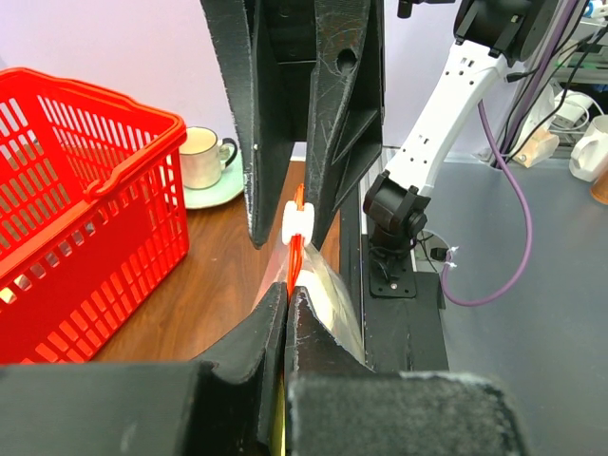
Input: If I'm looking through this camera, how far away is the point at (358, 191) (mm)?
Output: 739
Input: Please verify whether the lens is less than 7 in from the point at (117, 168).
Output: No.
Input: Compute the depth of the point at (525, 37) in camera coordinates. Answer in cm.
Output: 41.5
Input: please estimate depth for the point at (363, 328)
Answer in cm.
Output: 53.4
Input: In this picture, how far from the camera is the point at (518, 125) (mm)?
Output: 723
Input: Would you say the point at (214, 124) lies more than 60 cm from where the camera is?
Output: Yes.
